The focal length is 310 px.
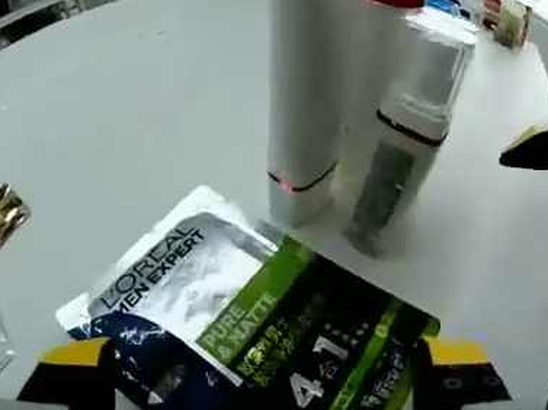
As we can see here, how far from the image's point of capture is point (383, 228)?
14.3cm

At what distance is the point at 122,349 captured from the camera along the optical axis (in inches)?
4.67

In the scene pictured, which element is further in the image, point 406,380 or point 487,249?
point 487,249

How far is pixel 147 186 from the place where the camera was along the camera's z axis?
192mm

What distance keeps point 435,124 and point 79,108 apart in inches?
12.52

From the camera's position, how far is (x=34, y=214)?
0.170 metres

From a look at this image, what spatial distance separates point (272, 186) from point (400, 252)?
3.28 inches

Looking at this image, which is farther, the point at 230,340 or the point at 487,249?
the point at 487,249

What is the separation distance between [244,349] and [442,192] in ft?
0.566

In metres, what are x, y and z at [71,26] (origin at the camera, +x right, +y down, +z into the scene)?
(-0.504, -0.453, 0.552)

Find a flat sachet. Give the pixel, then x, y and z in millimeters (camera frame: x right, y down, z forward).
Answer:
(255, 358), at (-8, 67, 123)

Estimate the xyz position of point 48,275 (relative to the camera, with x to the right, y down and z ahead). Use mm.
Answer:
(-132, 42, 142)

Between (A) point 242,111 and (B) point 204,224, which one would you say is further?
(A) point 242,111

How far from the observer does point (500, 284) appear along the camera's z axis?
0.151m

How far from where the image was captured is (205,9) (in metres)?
0.537

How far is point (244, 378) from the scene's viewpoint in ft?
0.381

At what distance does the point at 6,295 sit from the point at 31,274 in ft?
0.079

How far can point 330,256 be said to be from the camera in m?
0.164
